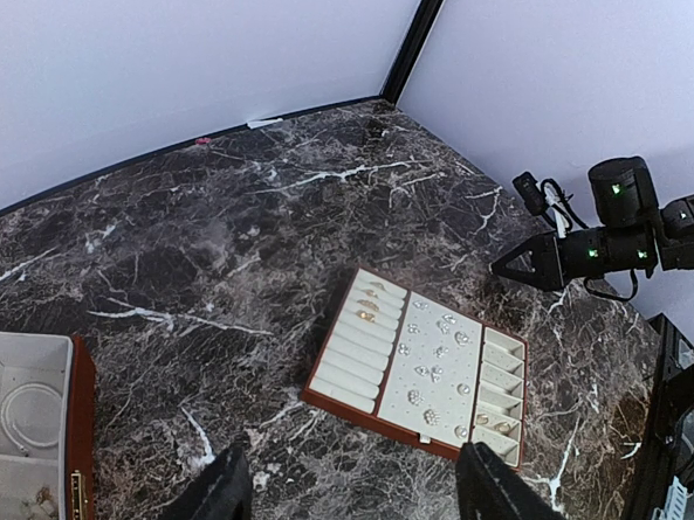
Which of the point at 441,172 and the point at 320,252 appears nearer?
the point at 320,252

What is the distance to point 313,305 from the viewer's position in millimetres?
391

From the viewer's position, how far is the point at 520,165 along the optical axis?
0.716 metres

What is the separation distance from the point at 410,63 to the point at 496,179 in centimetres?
29.9

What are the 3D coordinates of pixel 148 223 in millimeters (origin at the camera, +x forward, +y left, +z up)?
(388, 210, 38)

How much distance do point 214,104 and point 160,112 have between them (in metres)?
0.087

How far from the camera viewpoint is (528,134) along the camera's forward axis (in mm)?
677

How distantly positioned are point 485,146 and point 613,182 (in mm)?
427

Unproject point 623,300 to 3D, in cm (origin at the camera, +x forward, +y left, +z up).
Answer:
(57.6, -47.4, -7.2)

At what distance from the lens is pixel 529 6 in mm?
564

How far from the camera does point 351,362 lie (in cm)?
33.9

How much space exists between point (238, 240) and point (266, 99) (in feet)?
0.945

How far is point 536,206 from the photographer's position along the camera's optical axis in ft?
1.456

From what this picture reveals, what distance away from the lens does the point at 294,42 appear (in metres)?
0.539

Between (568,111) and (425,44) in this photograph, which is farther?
(425,44)

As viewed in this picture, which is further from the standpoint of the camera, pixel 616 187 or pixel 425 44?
pixel 425 44

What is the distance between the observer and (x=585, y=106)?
58.1 cm

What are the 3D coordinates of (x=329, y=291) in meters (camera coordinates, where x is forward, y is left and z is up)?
(0.410, 0.018, -0.032)

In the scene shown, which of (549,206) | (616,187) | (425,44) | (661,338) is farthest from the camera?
(425,44)

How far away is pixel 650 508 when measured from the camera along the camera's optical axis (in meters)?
0.327

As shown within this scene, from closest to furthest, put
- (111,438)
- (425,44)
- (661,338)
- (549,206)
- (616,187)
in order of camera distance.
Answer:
(111,438)
(616,187)
(549,206)
(661,338)
(425,44)

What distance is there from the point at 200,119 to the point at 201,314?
310 millimetres

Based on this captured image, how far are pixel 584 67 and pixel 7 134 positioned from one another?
2.721 feet
